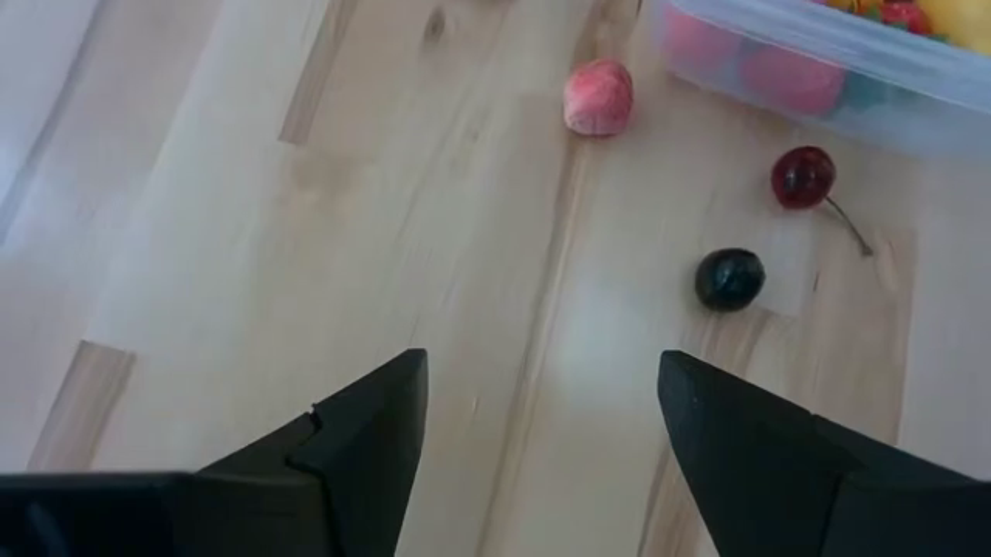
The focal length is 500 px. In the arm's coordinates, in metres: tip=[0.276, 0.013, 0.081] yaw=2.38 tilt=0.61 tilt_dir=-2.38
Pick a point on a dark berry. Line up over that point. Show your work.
Dark berry: at (728, 279)
Going straight down, the gripper lands at: (520, 391)
Error right in the picture ≈ 0.074 m
Error up in the picture ≈ 0.039 m
Picture right, in the arm's axes = (cos(yaw), sin(yaw)) = (cos(2.38), sin(2.38)) = (-0.724, 0.690)
Picture up, in the arm's axes = (-sin(yaw), cos(yaw)) = (-0.690, -0.724)
Move = error right × picture right + error up × picture up = 0.074 × (-0.724, 0.690) + 0.039 × (-0.690, -0.724) = (-0.080, 0.023) m
Target = tip + move = (0.276, 0.013) + (-0.080, 0.023) = (0.196, 0.036) m
Length of the move = √((-0.080)² + 0.023²) = 0.083 m
Lined up already (within 0.02 m)? 0.083 ≥ 0.02, so no
